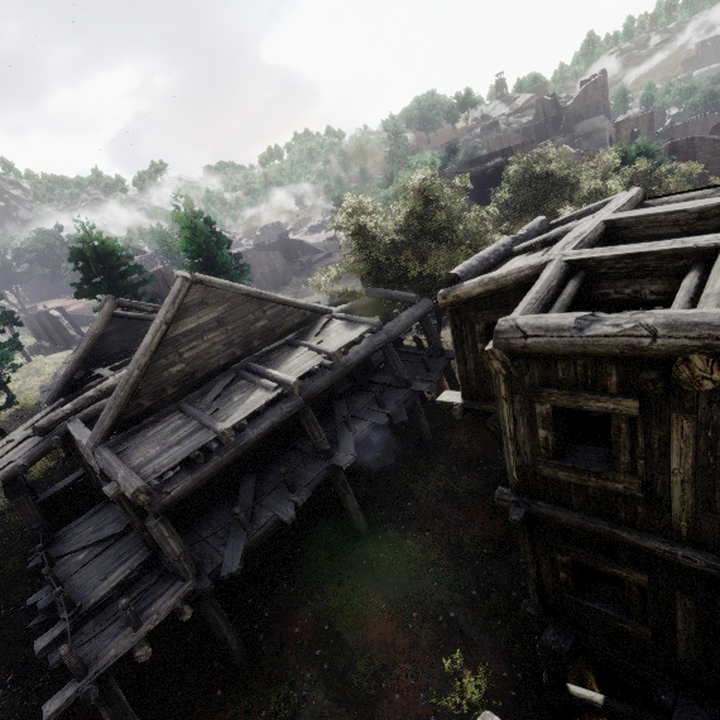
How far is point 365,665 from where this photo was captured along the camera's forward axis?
9.99 meters

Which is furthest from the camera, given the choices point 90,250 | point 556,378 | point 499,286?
point 90,250

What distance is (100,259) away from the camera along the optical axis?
33.0m

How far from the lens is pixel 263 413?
1097cm

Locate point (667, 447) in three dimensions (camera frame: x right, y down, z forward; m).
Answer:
(3.49, 1.00, 4.51)

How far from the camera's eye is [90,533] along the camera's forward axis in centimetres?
1289

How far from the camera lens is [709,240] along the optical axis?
5.20m

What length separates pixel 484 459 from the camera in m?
14.5

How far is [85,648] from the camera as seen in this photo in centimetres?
887

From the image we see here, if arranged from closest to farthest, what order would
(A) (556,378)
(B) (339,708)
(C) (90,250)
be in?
(A) (556,378), (B) (339,708), (C) (90,250)

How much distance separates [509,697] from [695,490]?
7.57 meters

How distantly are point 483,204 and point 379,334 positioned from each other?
29.8 metres

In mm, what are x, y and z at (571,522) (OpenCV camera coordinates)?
(3051, 2345, 5738)

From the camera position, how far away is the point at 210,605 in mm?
9599

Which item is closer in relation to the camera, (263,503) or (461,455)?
(263,503)

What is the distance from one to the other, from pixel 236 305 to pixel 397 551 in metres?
9.13

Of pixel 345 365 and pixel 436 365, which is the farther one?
pixel 436 365

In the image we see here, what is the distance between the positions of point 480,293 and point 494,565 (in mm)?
8134

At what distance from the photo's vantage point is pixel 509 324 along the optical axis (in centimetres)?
533

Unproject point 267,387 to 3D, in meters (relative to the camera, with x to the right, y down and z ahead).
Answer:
(-2.63, 0.78, 11.51)

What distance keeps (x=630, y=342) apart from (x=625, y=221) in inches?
178

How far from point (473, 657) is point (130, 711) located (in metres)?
7.71

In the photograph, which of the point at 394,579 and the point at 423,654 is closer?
the point at 423,654
